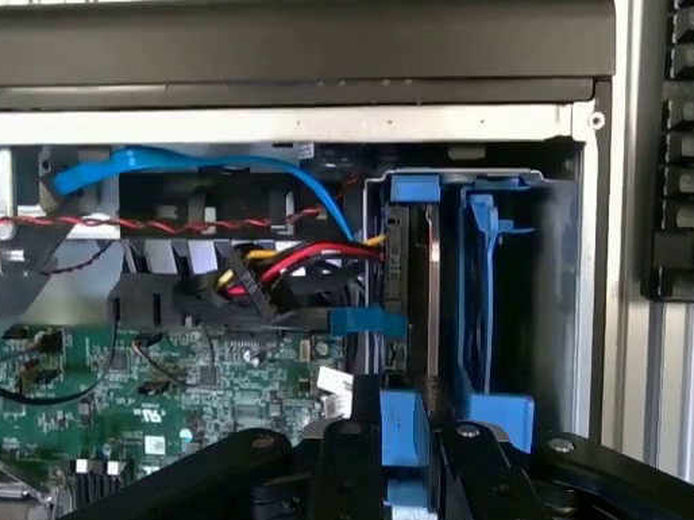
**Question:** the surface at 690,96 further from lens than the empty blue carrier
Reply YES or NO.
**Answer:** YES

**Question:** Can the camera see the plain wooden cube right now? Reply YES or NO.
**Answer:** NO

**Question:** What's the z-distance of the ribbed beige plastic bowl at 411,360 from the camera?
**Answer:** I can't tell, because I don't see any ribbed beige plastic bowl.

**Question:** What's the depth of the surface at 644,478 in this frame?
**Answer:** about 9.1cm

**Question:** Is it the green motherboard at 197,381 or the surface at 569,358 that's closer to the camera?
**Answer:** the surface at 569,358

